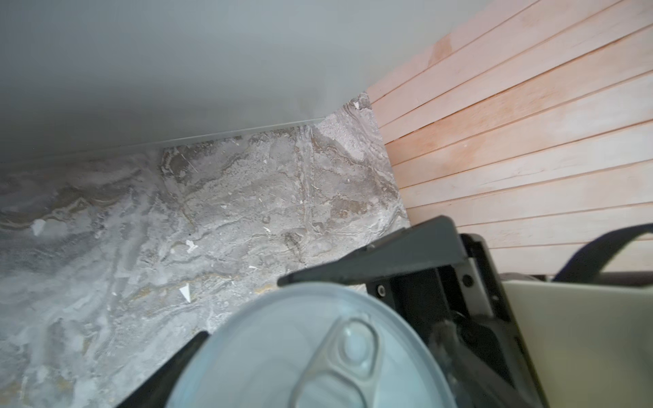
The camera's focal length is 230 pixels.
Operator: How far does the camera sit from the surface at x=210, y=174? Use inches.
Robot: Looks like 11.7 inches.
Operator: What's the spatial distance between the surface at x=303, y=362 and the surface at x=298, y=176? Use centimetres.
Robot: Around 34.9 centimetres.
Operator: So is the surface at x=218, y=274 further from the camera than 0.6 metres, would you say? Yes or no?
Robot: no
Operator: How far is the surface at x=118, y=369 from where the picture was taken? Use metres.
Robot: Somewhere near 0.213 metres.
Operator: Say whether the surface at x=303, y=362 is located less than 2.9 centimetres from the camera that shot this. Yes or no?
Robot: no
